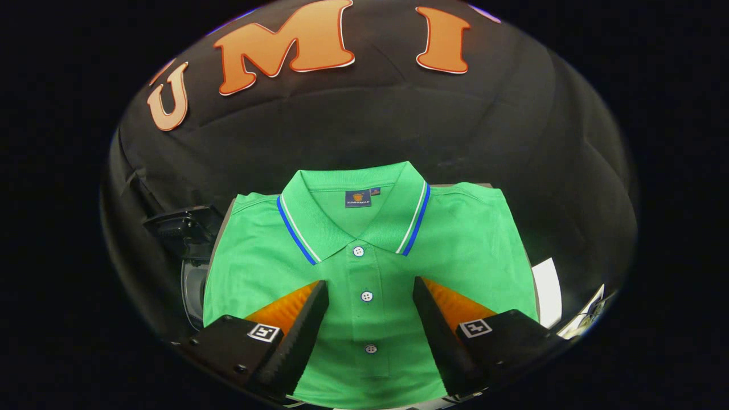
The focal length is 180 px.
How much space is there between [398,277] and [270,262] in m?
0.119

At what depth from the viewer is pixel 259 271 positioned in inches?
5.59

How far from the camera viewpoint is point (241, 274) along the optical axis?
138 mm

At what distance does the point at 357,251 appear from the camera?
0.153 meters

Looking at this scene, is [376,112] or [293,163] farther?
[293,163]

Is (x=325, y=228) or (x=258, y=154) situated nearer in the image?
(x=325, y=228)

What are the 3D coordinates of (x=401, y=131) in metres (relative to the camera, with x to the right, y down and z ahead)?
(0.104, -0.283, 0.543)

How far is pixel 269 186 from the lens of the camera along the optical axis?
2.110 ft

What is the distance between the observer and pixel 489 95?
1.313ft

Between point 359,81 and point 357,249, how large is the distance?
48.8 centimetres

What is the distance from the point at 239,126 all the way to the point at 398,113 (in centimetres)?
50.6

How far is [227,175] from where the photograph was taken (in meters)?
0.551

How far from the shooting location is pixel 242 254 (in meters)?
0.153

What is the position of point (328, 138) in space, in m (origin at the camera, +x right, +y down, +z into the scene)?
(-0.128, -0.251, 0.527)

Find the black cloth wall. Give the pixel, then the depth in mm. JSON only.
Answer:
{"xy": [364, 114], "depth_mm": 475}

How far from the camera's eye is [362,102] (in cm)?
44.0

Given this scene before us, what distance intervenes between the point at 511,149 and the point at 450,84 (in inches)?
18.43

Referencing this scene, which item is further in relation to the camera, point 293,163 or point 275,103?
point 293,163

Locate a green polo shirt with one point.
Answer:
(472, 245)

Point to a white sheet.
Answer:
(548, 291)
